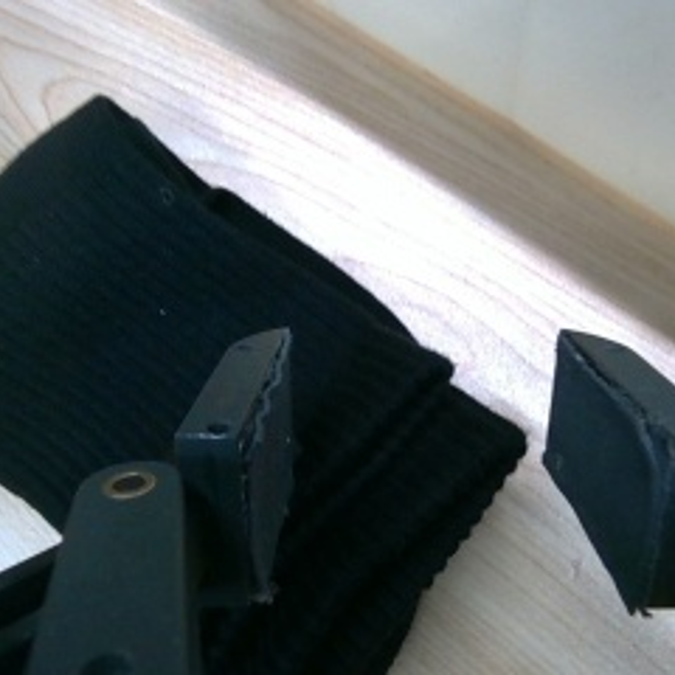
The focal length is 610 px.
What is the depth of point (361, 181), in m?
0.156
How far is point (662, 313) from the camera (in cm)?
14.0
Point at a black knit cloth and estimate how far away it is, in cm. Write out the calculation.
Pixel: (35, 322)
Endpoints: (51, 522), (264, 221)
Apparent size = √((264 − 51)² + (522 − 221)²) = 369 px
Physical size ≈ 7.9 cm
Distance = focal length × physical size ÷ apparent size = 610 × 7.9 ÷ 369 = 13.1 cm
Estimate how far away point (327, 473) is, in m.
0.103
